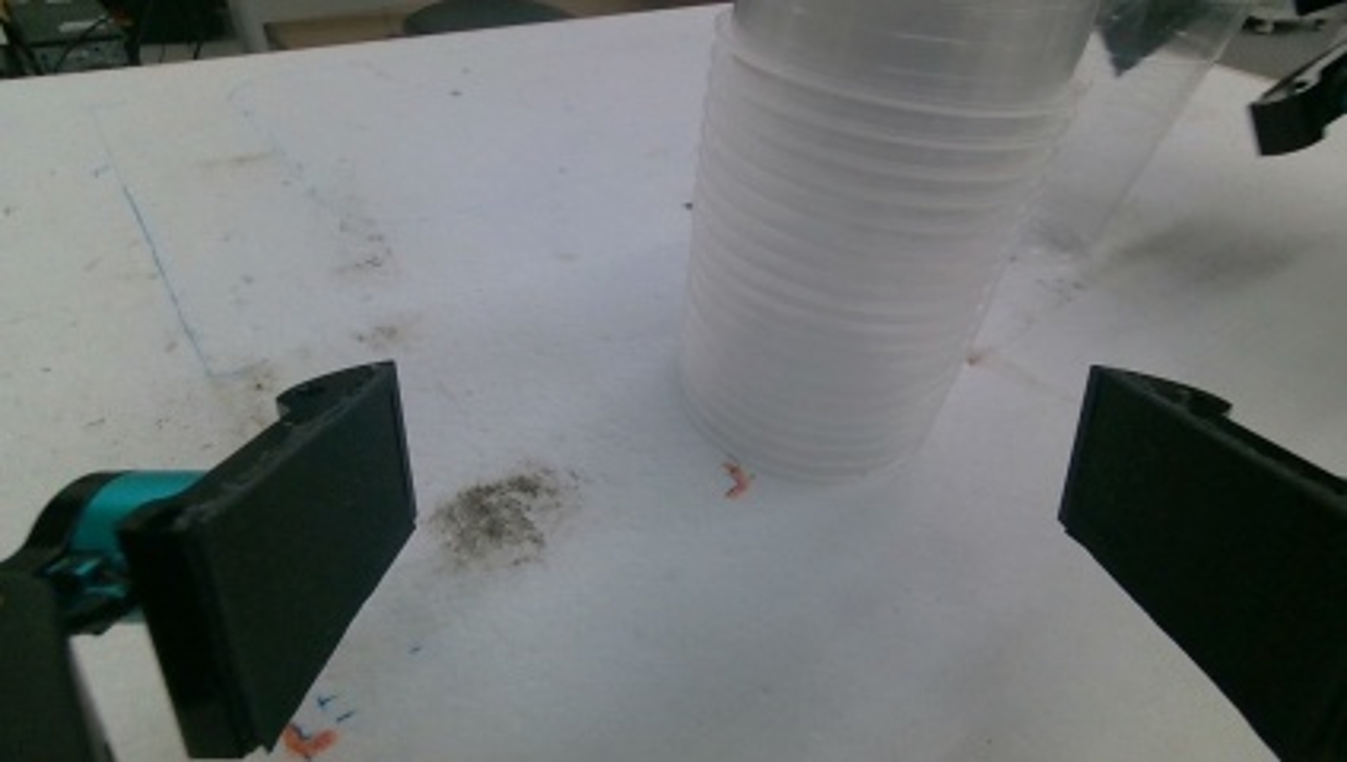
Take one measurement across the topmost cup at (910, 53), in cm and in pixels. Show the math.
Actual size ≈ 5.5 cm
Edges: (764, 53), (1081, 53)
Apparent size = 1081 − 764 = 317 px
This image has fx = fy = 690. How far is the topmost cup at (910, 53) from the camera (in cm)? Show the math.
Distance = focal length × actual size ÷ apparent size = 690 × 5.5 ÷ 317 = 12.0 cm
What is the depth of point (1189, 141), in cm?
38.1
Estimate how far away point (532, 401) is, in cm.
18.1
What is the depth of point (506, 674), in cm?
12.6
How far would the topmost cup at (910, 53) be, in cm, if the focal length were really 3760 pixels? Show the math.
Distance = focal length × actual size ÷ apparent size = 3760 × 5.5 ÷ 317 = 65.2 cm
